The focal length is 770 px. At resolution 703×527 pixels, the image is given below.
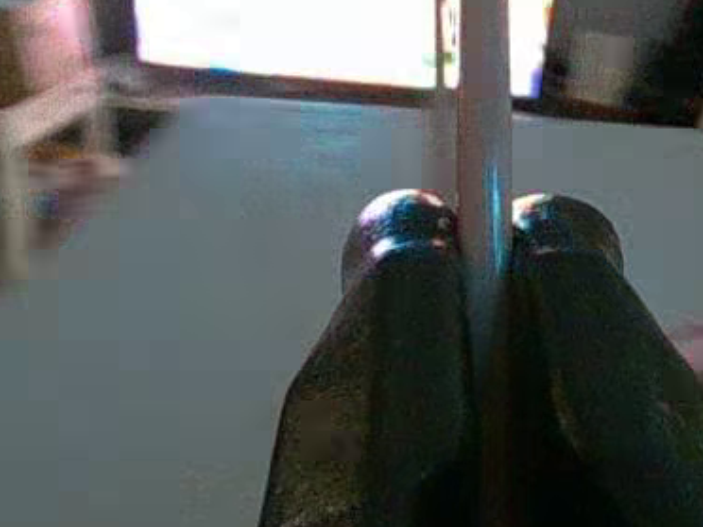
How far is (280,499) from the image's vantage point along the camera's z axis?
62mm

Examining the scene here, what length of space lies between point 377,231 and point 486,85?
0.021 metres

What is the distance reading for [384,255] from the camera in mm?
80

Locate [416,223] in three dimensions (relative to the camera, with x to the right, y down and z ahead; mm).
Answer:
(8, -5, 87)

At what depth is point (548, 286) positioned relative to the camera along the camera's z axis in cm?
7.3

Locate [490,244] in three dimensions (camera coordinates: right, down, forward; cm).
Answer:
(1.5, -0.2, 8.3)

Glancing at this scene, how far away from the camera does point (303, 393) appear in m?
0.069

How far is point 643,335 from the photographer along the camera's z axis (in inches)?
2.68

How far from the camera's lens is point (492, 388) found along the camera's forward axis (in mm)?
79

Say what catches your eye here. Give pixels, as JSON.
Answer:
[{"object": "thin pale hanger rod", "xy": [482, 19]}]

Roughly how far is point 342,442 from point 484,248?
0.030m

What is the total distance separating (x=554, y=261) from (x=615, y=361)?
0.014m

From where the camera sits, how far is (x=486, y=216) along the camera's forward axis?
8.4 centimetres

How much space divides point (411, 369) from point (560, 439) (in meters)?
0.014

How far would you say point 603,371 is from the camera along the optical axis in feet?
0.211
